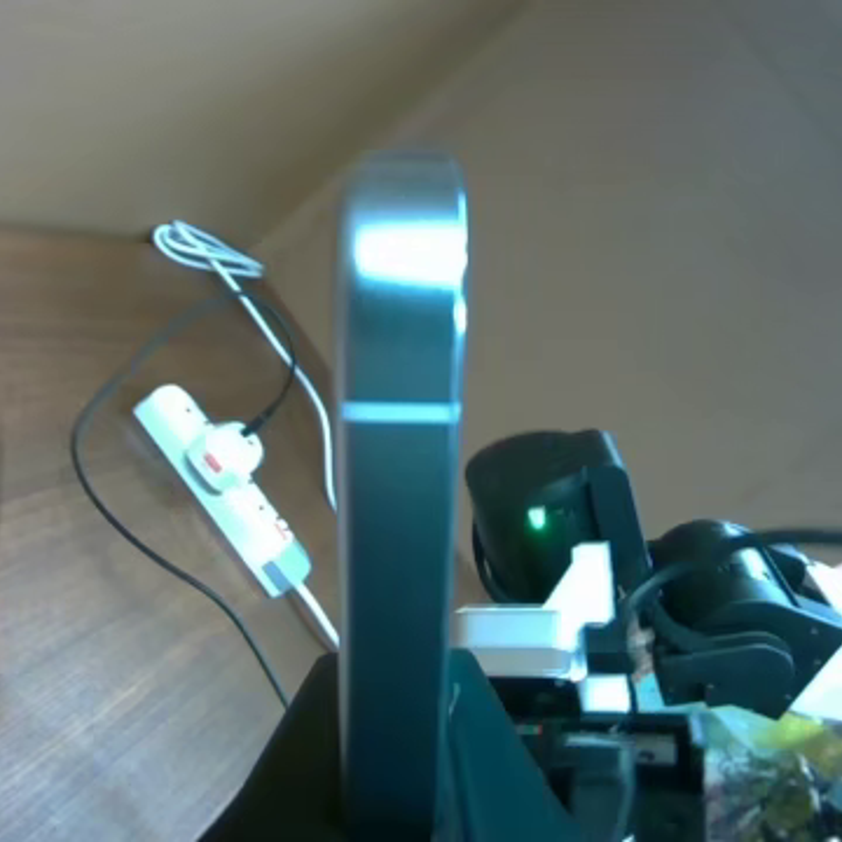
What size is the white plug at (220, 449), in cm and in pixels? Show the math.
Actual span ≈ 5.5 cm
Edge pixels: (203, 432), (249, 479)
Span in the image = √((249 - 203)² + (479 - 432)²) = 66 px
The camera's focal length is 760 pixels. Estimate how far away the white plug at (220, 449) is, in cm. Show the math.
Distance = focal length × actual span / span in the image = 760 × 5.5 / 66 = 63.3 cm
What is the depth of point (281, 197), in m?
0.974
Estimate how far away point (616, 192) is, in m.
0.906
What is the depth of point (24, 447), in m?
0.519
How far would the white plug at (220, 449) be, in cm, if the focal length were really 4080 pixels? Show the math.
Distance = focal length × actual span / span in the image = 4080 × 5.5 / 66 = 340.0 cm
